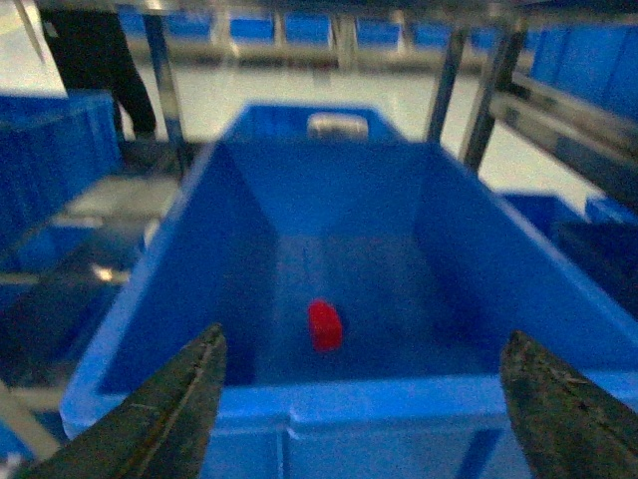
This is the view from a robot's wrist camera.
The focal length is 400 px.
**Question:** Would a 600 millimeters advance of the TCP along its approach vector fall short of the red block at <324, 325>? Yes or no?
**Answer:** no

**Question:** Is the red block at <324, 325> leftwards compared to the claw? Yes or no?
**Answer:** yes

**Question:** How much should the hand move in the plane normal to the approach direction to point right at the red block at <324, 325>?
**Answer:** left by 12 millimeters; down by 230 millimeters

